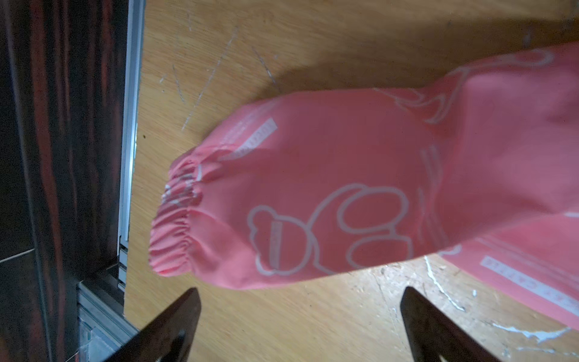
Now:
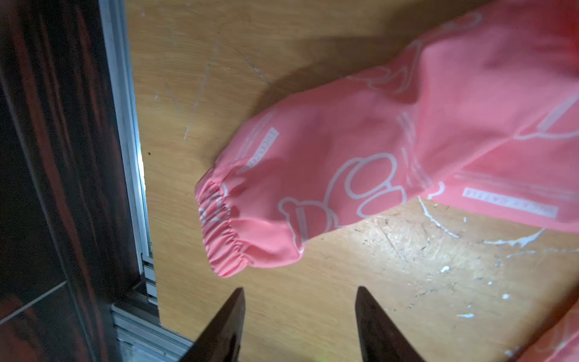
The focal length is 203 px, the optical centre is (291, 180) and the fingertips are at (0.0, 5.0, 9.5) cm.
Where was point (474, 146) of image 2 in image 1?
[508, 214]
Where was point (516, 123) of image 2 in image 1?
[568, 199]
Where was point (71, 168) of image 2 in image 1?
[64, 134]
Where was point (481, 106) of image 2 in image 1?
[528, 166]
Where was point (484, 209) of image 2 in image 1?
[502, 286]
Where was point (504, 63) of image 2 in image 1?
[570, 121]
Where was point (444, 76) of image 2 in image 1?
[490, 116]
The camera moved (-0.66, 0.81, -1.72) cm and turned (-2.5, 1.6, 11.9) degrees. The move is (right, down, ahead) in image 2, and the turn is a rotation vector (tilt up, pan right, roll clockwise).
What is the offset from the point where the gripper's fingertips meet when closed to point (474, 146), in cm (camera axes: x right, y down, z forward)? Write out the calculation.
Match in image 1: (508, 214)
Lens distortion: small
Without the rotation = (508, 214) rotated by (2.5, -1.6, -11.9) degrees = (497, 161)
Parallax in x = 497 - 474 = 23 px
Pixels from centre = 497 - 291 = 206 px
Depth = (focal length * move right - pixels from centre * move ahead) / parallax = (203 * (-0.66) - 206 * (-1.72)) / 23 = (-133.98 - (-354.32)) / 23 = 220.34 / 23 = 9.6 cm
Right of the camera = (x - centre x) * depth / focal length = (474 - 291) * 9.6 / 203 = 8.7 cm
Down from the camera = (y - centre y) * depth / focal length = (146 - 180) * 9.6 / 203 = -1.6 cm
From the fingertips = (right, down, depth) - fingertips = (8.7, -1.6, 9.6) - (0.0, 5.0, 9.5) = (8.7, -6.6, 0.1) cm
Between the fingers? no
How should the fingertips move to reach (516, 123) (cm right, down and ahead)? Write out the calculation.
Match in image 1: (568, 199)
Lens distortion: small
Without the rotation = (568, 199) rotated by (2.5, -1.6, -11.9) degrees = (550, 135)
Parallax in x = 550 - 516 = 34 px
Pixels from centre = 550 - 291 = 259 px
Depth = (focal length * move right - pixels from centre * move ahead) / parallax = (203 * (-0.66) - 259 * (-1.72)) / 34 = (-133.98 - (-445.48)) / 34 = 311.5 / 34 = 9.2 cm
Right of the camera ≈ 10.3 cm
Down from the camera ≈ -2.4 cm
From the fingertips = (right, down, depth) - fingertips = (10.3, -2.4, 9.2) - (0.0, 5.0, 9.5) = (10.3, -7.4, -0.3) cm
Between the fingers? no
